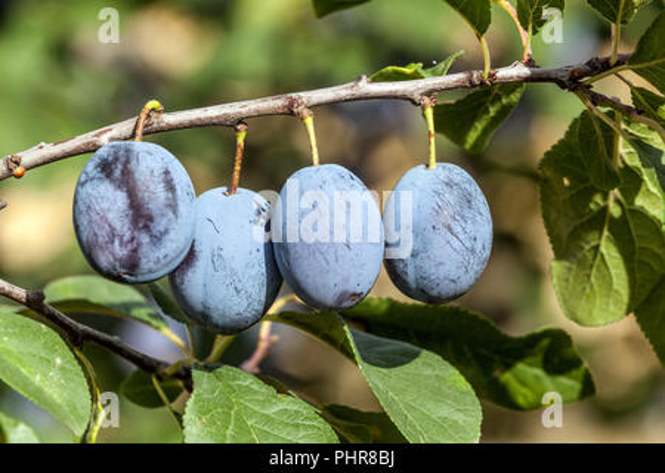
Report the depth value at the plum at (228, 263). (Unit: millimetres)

321 mm.

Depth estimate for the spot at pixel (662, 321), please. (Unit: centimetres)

38.6 cm.

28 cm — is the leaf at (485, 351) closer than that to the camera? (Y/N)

N.

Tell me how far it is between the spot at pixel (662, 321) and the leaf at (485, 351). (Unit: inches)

2.3 in.

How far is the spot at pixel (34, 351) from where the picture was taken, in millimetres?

320 mm.

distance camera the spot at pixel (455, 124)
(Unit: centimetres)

39.1 cm.

